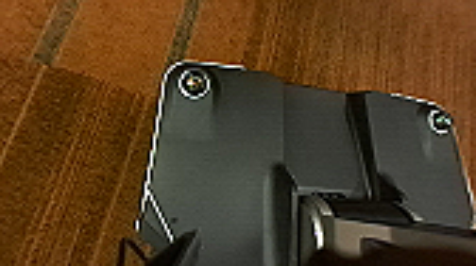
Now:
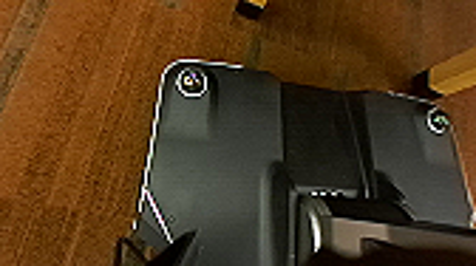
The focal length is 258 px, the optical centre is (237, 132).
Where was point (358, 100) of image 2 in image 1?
[358, 100]
